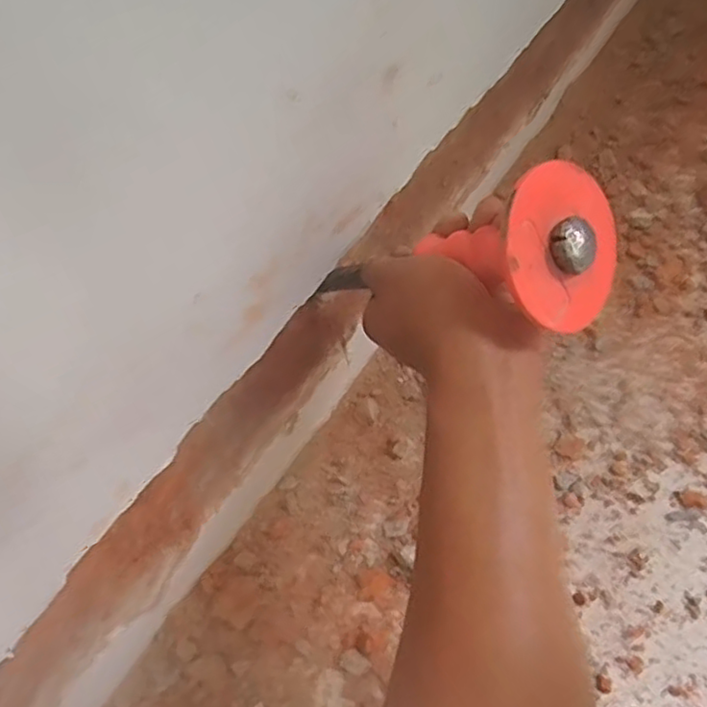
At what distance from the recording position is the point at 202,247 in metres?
0.32

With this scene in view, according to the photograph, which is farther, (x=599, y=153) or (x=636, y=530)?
(x=599, y=153)

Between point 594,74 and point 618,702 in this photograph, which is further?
point 594,74

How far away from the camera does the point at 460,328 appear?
325 mm

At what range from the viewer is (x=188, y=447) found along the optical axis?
1.525 ft

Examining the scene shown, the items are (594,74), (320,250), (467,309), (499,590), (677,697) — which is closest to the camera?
(499,590)

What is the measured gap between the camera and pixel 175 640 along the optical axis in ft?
1.56

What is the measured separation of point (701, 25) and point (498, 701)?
2.315ft

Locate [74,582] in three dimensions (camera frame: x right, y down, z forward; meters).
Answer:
(-0.171, 0.141, 0.419)

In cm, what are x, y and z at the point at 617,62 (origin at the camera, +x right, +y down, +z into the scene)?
(25.4, -28.0, 65.7)

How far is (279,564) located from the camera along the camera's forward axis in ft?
1.62

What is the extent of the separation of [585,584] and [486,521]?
0.24 m

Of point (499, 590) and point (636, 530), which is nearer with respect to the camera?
point (499, 590)

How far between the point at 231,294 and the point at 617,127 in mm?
466

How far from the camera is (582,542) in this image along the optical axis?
496mm

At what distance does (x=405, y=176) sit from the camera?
0.42 meters

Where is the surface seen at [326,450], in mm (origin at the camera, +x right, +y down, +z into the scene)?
(-21, 75, 529)

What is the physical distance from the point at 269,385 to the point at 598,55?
464 millimetres

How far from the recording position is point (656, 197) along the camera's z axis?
608 mm

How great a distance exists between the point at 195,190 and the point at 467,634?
222mm

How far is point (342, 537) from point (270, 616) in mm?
74

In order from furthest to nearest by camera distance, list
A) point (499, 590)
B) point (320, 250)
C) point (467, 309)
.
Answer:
point (320, 250)
point (467, 309)
point (499, 590)

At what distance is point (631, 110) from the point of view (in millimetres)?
649
